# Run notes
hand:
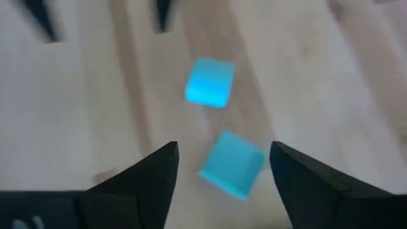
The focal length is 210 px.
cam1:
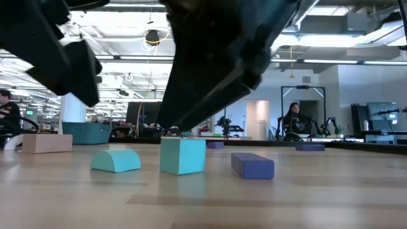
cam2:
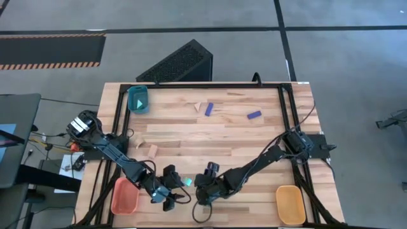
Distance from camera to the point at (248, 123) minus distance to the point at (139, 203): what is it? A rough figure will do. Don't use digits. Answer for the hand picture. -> ten centimetres
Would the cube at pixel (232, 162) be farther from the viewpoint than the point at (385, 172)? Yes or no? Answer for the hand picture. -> no
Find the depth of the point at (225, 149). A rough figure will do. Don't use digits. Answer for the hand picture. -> twelve centimetres
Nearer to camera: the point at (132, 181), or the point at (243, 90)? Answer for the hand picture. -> the point at (132, 181)
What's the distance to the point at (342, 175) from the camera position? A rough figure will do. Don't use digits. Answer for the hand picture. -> seven centimetres
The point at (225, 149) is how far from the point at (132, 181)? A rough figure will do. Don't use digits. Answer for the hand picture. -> seven centimetres
